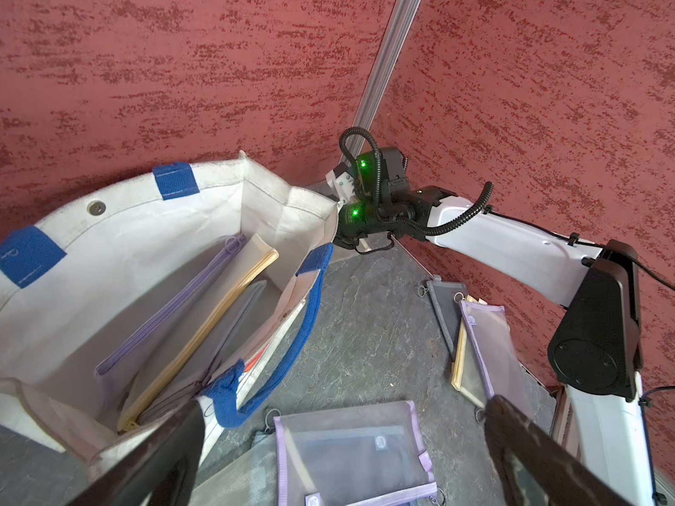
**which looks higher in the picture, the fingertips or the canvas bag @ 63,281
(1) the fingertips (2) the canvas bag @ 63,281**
2

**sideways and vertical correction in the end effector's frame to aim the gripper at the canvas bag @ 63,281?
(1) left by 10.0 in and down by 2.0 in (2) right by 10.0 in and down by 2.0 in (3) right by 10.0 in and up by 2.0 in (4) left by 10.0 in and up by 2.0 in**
1

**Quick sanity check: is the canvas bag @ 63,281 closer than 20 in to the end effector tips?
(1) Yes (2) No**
1

